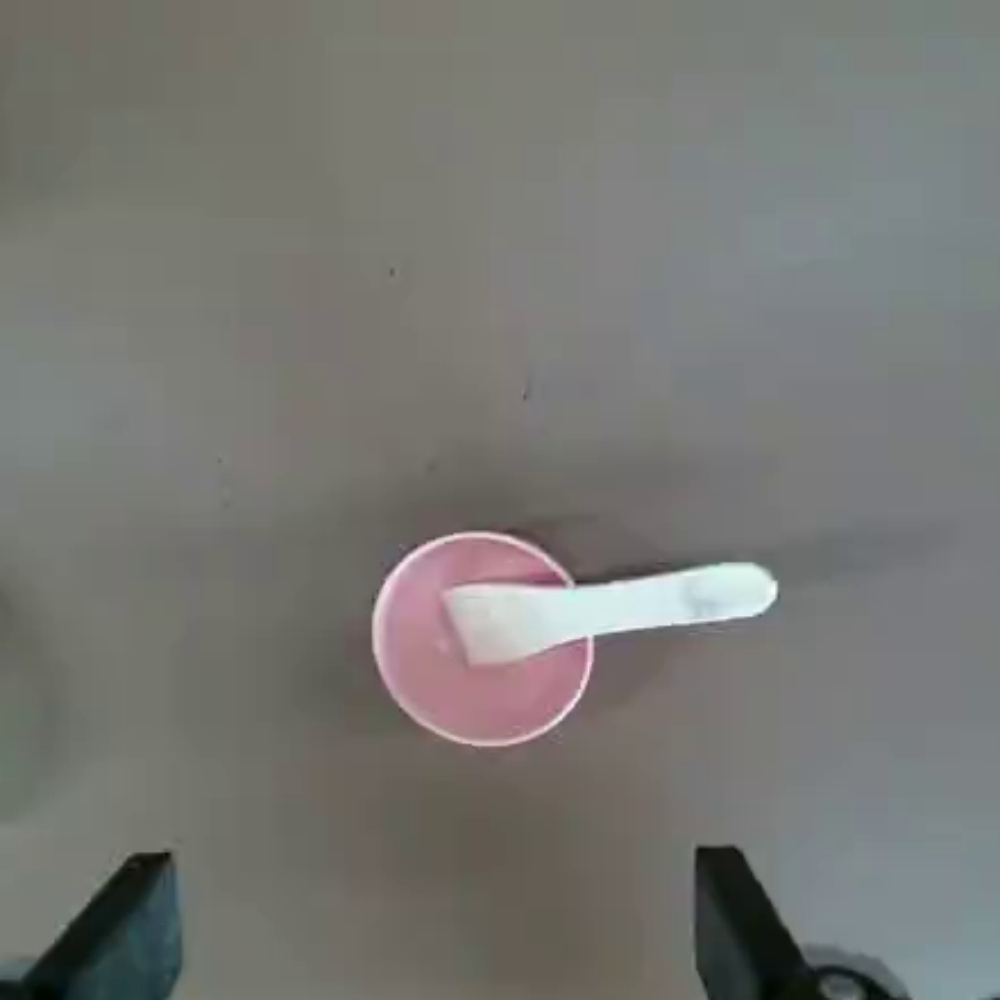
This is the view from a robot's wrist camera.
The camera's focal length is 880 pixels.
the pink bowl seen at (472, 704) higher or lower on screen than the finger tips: higher
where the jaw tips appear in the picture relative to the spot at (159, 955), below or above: above
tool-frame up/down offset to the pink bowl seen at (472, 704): down 0.073 m
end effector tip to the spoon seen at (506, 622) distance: 0.347 m
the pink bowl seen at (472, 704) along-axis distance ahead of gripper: 0.335 m
